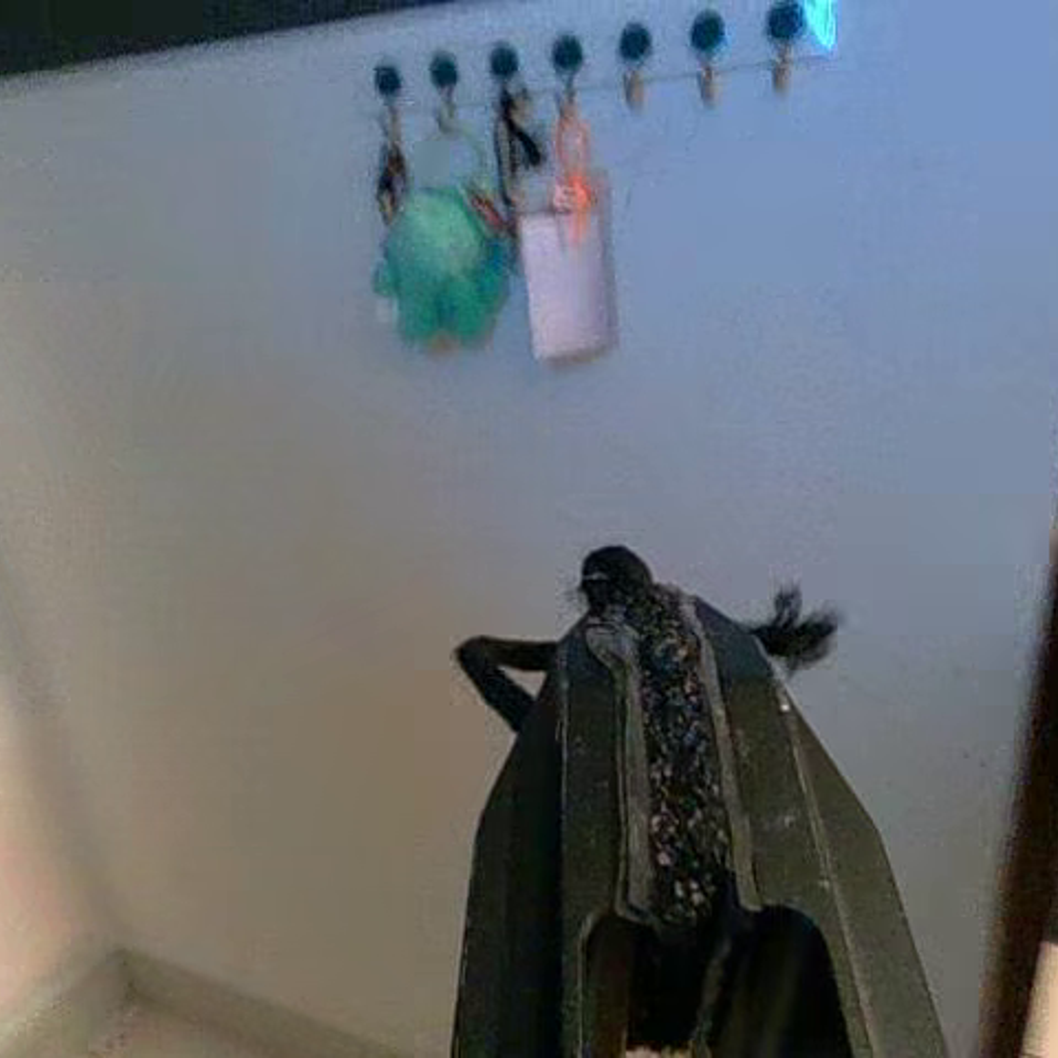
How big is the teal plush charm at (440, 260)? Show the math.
Real span ≈ 8.7 cm
Endpoints: (440, 188), (440, 342)
Span in pixels = 342 − 188 = 154 px
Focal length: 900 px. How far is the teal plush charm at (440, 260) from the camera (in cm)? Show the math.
Depth = focal length × real span / span in pixels = 900 × 8.7 / 154 = 50.8 cm
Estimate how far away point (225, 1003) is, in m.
0.844
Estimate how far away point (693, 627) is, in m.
0.094
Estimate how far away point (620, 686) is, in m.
0.086
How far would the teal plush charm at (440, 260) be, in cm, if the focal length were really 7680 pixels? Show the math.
Depth = focal length × real span / span in pixels = 7680 × 8.7 / 154 = 433.9 cm
